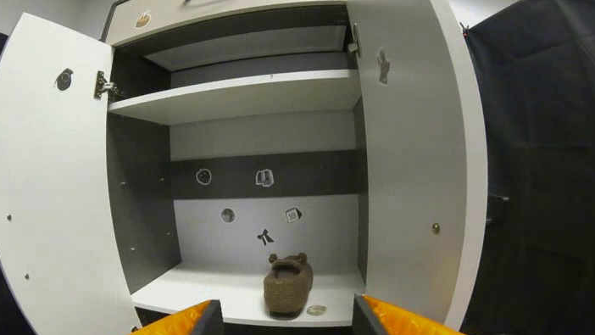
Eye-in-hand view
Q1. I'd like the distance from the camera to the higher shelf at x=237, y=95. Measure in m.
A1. 0.486 meters.

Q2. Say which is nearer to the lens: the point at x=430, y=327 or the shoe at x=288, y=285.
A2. The point at x=430, y=327.

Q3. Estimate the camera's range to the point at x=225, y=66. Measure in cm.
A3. 67.7 centimeters.

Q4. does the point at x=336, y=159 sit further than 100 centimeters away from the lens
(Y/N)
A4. N.

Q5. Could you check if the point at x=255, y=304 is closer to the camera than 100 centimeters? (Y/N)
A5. Y.

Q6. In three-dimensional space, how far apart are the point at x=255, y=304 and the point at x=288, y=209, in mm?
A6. 293 millimeters.

